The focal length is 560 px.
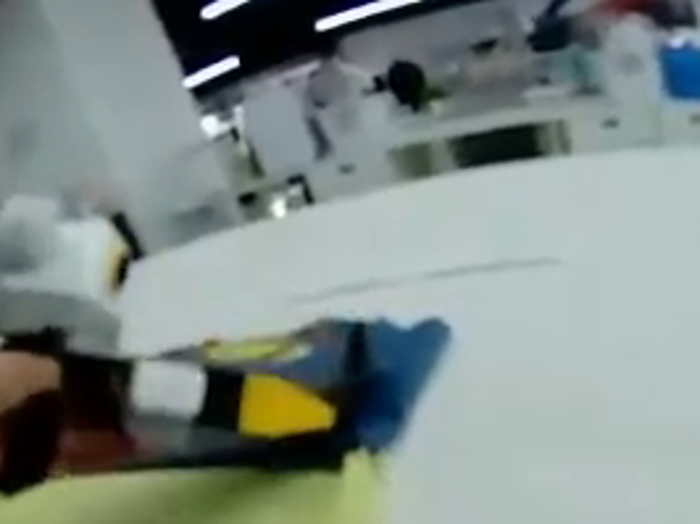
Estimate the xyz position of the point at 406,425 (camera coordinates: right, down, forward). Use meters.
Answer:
(0.032, 0.089, 0.296)

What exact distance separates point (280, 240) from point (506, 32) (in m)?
6.073

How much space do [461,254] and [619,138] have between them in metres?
1.931

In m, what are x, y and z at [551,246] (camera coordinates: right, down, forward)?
(0.199, -0.026, 0.529)

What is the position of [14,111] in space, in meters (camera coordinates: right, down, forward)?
(-1.793, -1.005, 2.672)

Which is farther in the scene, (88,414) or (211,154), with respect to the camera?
(211,154)

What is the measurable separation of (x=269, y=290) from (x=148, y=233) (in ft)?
7.592

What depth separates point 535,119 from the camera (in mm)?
2360

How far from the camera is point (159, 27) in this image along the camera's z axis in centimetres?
324.2

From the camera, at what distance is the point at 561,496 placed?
21.0 cm

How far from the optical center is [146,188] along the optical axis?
2.815 meters

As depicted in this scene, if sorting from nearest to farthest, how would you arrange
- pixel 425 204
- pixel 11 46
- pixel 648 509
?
1. pixel 648 509
2. pixel 425 204
3. pixel 11 46

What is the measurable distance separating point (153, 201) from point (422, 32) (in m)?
4.629

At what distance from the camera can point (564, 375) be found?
30.1 centimetres

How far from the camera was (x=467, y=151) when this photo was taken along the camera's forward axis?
3.327m

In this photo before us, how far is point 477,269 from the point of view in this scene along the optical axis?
519 millimetres

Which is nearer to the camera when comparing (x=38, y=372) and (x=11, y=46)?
(x=38, y=372)

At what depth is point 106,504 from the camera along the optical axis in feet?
0.975

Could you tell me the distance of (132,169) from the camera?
2757 mm

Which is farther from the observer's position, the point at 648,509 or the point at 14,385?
the point at 14,385

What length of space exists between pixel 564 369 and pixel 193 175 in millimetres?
2722

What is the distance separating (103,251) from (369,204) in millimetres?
822

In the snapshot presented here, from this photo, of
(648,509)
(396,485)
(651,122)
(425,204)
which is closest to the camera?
(648,509)
